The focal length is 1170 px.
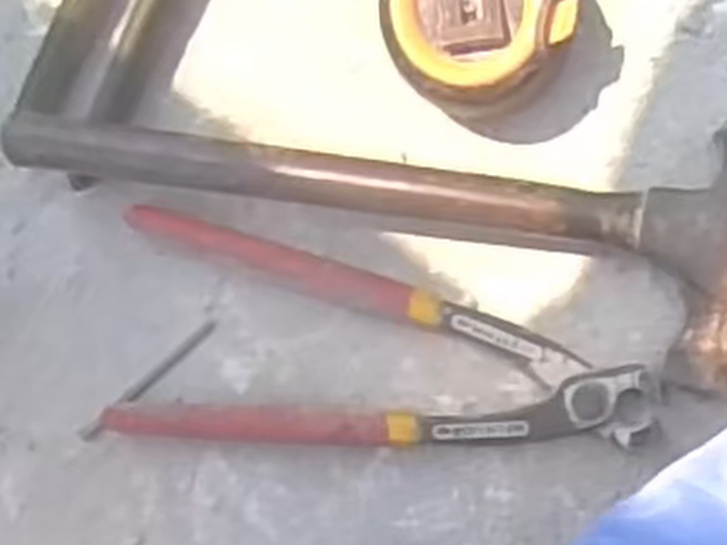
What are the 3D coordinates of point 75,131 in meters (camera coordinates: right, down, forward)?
(-0.105, -0.051, 0.461)

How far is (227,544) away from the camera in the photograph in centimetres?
48.2

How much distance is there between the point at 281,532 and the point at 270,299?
94mm

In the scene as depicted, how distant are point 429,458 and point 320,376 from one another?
55 millimetres

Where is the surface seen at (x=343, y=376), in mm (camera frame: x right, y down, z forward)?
(-8, 42, 471)

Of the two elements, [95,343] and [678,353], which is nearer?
[678,353]

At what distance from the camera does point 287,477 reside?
473mm

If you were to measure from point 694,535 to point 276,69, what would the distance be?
0.294 m

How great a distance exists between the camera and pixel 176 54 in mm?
489

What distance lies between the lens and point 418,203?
1.424ft

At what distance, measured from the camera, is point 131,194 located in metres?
0.496

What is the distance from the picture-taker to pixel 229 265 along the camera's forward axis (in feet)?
1.538

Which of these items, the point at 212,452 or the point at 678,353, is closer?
the point at 678,353

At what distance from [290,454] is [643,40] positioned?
21.1 cm

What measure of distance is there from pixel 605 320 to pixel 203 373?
16.5 centimetres

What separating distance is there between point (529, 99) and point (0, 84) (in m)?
0.215

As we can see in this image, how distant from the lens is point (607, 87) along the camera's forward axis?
0.443 m

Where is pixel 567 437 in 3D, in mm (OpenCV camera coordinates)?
(78, 63, 440)

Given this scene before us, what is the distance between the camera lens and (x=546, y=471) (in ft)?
1.467

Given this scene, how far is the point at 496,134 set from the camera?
1.488 ft
